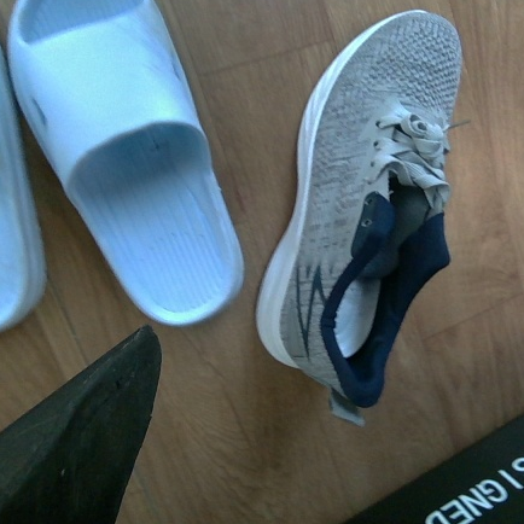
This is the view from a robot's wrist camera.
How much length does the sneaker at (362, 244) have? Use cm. 24.7
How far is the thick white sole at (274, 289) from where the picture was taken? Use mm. 327
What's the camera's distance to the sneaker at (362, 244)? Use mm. 261
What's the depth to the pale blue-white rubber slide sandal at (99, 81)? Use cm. 26.3
